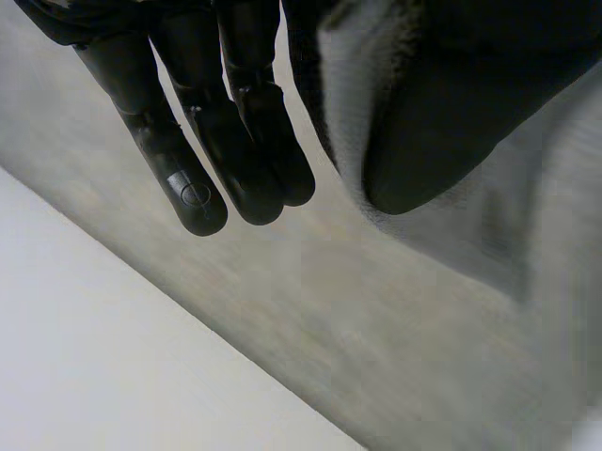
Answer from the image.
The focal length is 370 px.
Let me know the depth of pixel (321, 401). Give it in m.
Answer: about 0.59 metres
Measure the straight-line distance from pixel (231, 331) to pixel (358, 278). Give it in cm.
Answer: about 24 centimetres
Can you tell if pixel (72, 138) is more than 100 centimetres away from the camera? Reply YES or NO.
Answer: NO
